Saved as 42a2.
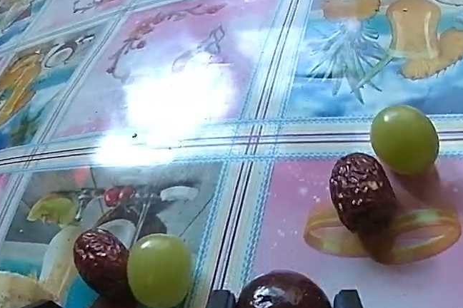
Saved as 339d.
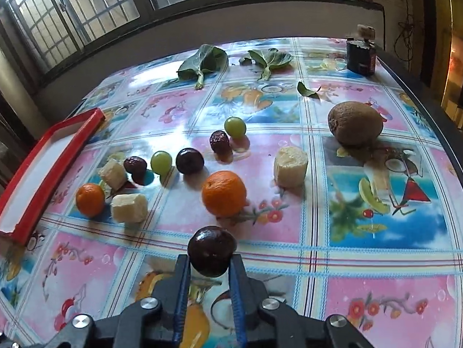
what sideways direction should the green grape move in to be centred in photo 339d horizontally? Right
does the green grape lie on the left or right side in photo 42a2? Right
